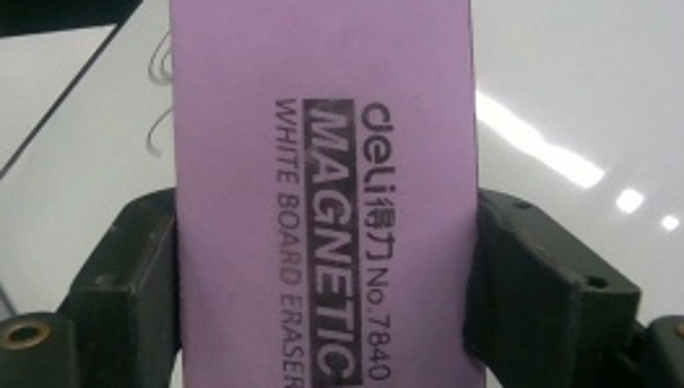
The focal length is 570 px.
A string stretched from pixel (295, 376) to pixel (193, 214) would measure 0.030 m.
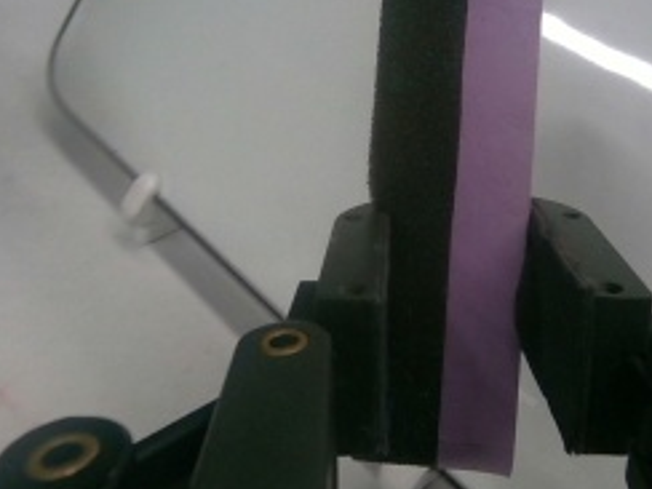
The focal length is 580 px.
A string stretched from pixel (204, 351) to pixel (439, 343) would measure 0.175 m.
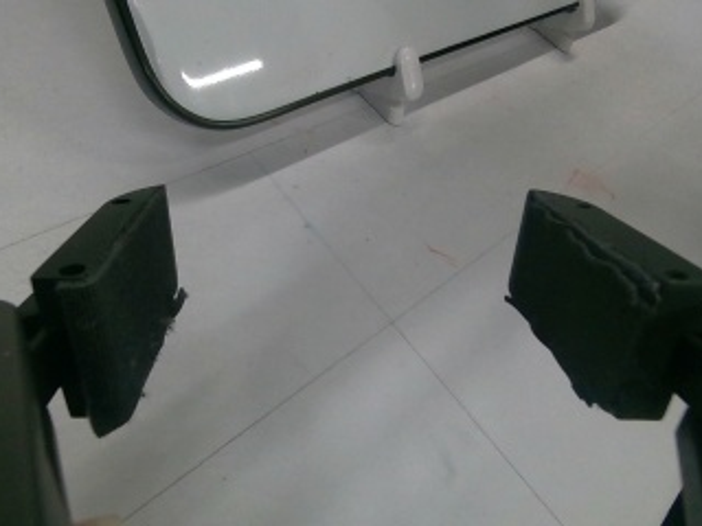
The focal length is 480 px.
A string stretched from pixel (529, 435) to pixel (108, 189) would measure 0.177 m.
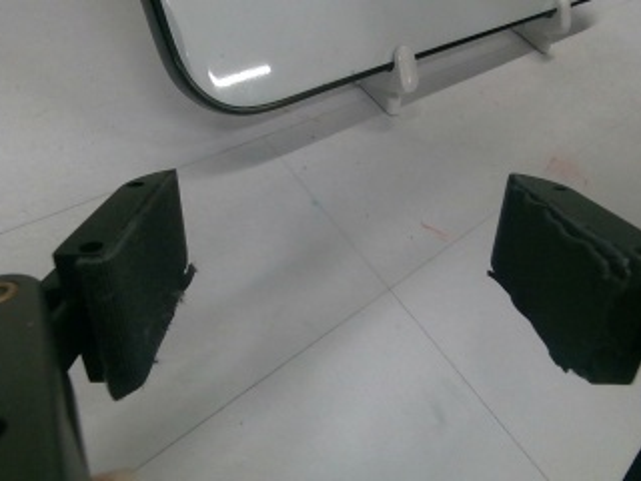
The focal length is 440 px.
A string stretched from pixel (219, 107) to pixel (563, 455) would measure 0.186 m.
